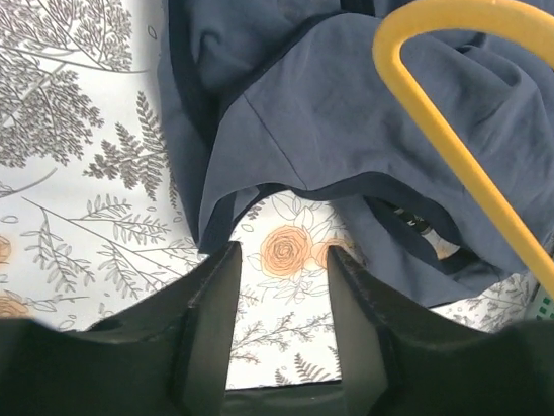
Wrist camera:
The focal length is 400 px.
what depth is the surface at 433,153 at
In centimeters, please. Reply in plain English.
Measured from the camera, the surface at 433,153 is 23.9 centimeters away.
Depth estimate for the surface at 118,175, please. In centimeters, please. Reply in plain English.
From the lens, the surface at 118,175 is about 22.4 centimeters away.
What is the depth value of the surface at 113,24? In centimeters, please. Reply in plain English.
The camera is separated from the surface at 113,24 by 20.2 centimeters.
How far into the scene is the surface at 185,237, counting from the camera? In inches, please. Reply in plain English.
Looking through the camera, the surface at 185,237 is about 9.8 inches away.
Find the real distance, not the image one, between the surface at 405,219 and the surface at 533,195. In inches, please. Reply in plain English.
As the crow flies, the surface at 405,219 to the surface at 533,195 is 3.5 inches.
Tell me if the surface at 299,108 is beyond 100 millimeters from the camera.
Yep
